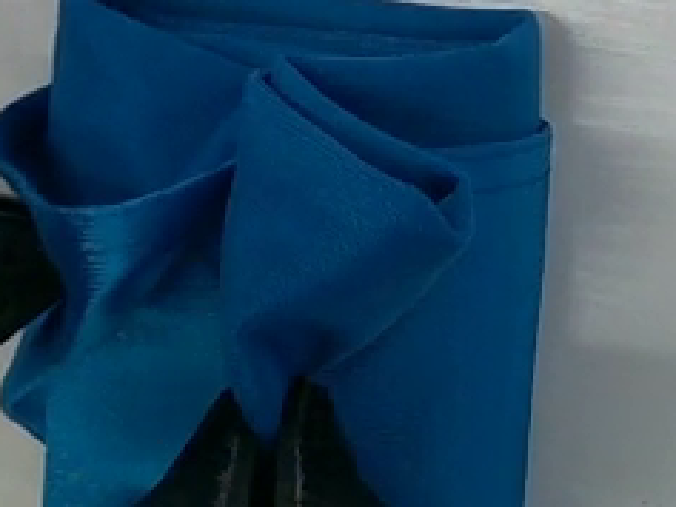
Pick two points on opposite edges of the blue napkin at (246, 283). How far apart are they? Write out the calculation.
True size ≈ 7.0 cm
Opposite edges: (54, 264), (537, 312)
Size in the image = √((537 - 54)² + (312 - 264)²) = 485 px
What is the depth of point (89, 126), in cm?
16.6
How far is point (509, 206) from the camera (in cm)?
14.8
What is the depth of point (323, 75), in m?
0.141
